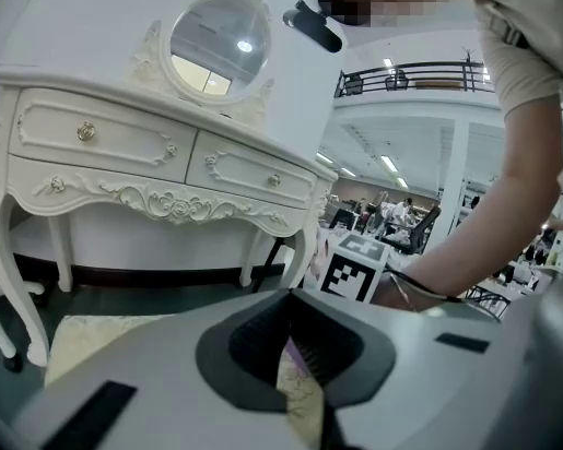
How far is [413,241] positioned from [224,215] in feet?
6.073

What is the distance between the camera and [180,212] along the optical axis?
314mm

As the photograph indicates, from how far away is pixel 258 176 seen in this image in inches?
15.28

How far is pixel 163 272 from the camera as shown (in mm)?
710

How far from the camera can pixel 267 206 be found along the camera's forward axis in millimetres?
433

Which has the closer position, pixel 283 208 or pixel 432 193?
pixel 283 208

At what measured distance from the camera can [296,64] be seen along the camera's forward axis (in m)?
0.676

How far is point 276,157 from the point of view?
38.9 cm

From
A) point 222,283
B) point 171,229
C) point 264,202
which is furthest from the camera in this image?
point 222,283

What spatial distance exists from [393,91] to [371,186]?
4.049m

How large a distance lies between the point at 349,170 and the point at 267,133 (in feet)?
17.770

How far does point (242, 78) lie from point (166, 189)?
0.692 meters

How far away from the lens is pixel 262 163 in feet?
1.242

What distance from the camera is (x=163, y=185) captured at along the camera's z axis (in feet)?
0.915

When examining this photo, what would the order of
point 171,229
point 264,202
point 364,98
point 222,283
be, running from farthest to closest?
point 364,98, point 222,283, point 171,229, point 264,202

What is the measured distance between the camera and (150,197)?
268mm

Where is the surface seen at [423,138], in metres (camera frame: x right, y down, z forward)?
(2.701, -1.574, 2.240)

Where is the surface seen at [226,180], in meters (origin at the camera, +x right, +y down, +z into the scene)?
(-0.125, -0.099, 0.354)

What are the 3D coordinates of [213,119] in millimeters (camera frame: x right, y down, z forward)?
(-136, -206, 272)

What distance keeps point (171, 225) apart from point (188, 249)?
0.155 meters

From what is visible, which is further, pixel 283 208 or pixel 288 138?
pixel 288 138

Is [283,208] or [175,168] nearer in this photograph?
[175,168]

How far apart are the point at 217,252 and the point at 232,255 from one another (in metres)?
0.096
